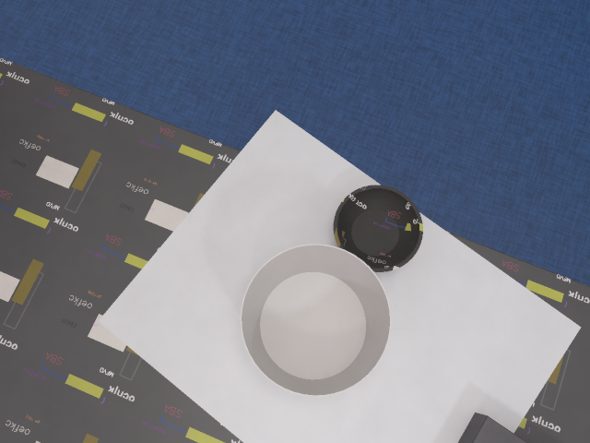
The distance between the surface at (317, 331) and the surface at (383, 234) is 145 mm.
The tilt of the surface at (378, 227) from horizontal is 0°.
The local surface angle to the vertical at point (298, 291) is 90°.
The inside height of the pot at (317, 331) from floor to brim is 102 mm.
